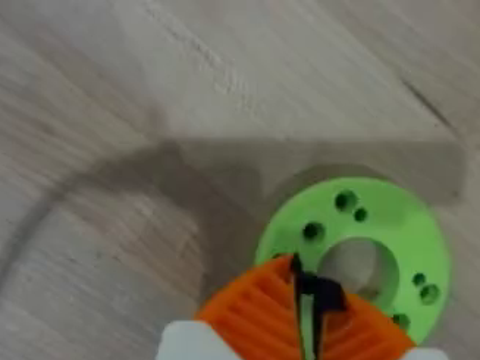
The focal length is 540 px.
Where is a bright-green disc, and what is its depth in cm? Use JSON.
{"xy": [347, 207], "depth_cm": 23.0}
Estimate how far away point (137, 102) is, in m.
0.223
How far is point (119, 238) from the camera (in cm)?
23.0
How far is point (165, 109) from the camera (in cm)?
22.6
